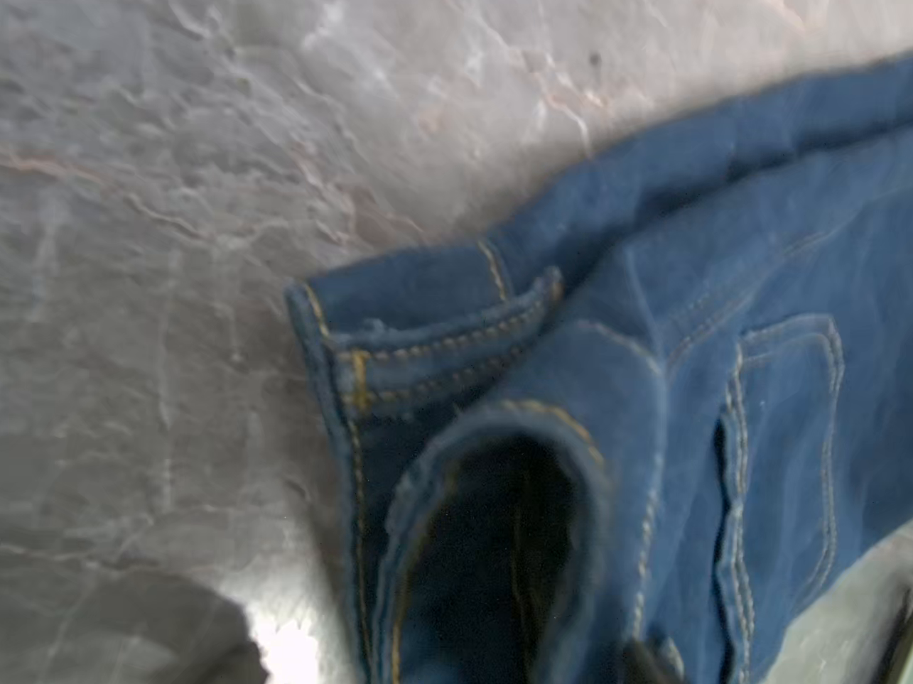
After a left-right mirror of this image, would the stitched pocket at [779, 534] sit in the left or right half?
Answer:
left
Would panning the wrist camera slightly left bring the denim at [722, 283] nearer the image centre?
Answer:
no
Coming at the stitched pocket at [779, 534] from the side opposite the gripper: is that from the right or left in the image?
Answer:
right
